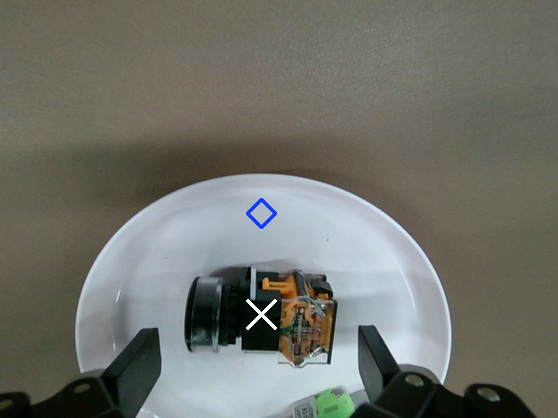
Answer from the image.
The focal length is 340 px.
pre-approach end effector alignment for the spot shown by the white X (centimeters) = right 0.2, up 1.6
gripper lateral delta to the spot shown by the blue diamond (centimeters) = right 0.2
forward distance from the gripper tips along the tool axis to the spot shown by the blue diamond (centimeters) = 0.5
